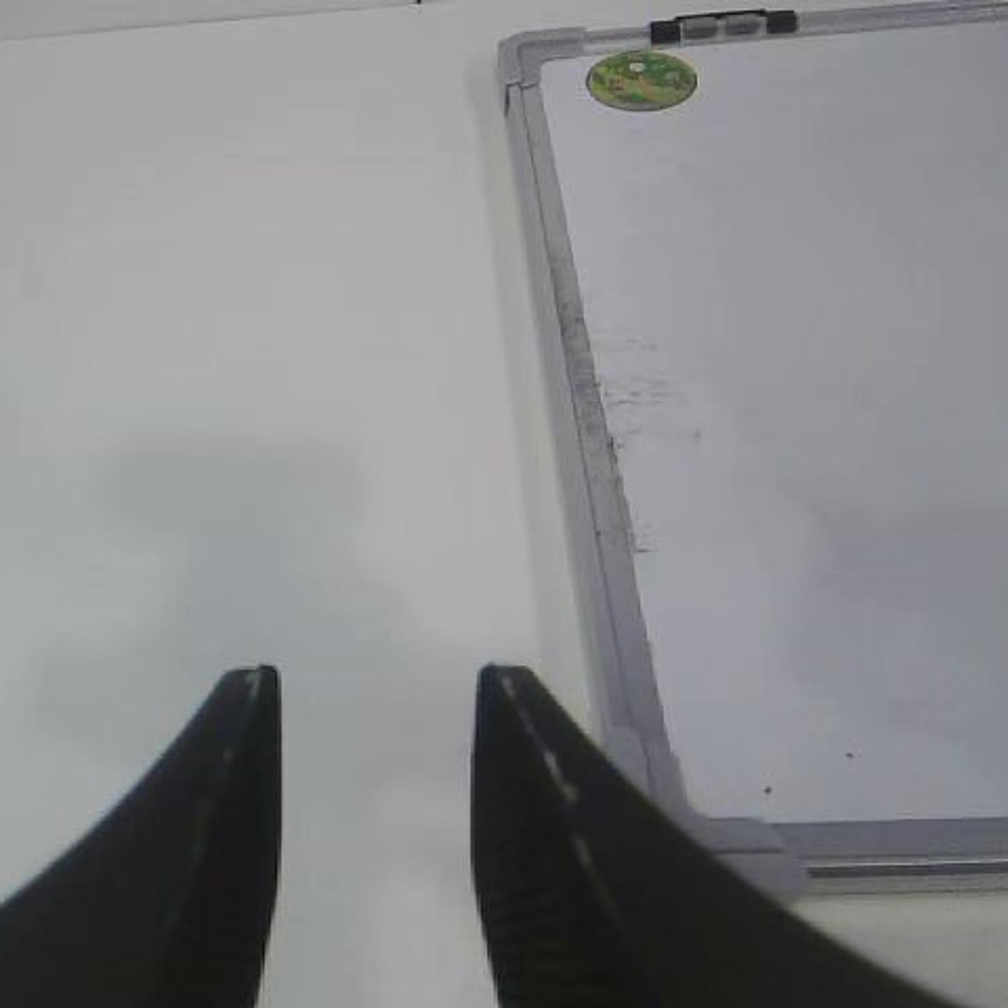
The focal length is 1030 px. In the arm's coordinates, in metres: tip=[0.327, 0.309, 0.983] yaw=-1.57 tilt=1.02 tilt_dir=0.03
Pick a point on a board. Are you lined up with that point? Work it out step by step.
Board: pixel (820, 400)
Where the gripper would land if it went straight down: below the picture
Gap right in the picture ~ 0.166 m
Gap up in the picture ~ 0.221 m
Picture right, in the arm's axes = (cos(yaw), sin(yaw)) = (cos(-1.57), sin(-1.57)) = (0.001, -1.000)
Picture up, in the arm's axes = (-sin(yaw), cos(yaw)) = (1.000, 0.001)
Move = gap right * picture right + gap up * picture up = 0.166 * (0.001, -1.000) + 0.221 * (1.000, 0.001) = (0.221, -0.166) m
Goal = tip + move = (0.327, 0.309) + (0.221, -0.166) = (0.548, 0.143) m
Length of the move = sqrt(0.221**2 + (-0.166)**2) = 0.276 m
Lined up (within 0.02 m)? 0.276 >= 0.02, so no
